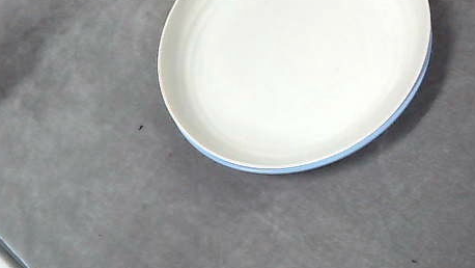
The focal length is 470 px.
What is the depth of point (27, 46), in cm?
49.2
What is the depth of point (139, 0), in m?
0.461
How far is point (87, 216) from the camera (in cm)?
39.3
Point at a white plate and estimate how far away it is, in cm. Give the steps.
Position in the image: (294, 51)
Edges: (158, 58), (429, 58)
Apparent span = 429 - 158 = 271 px
True span ~ 20.4 cm
Depth = focal length * true span / apparent span = 470 * 20.4 / 271 = 35.4 cm
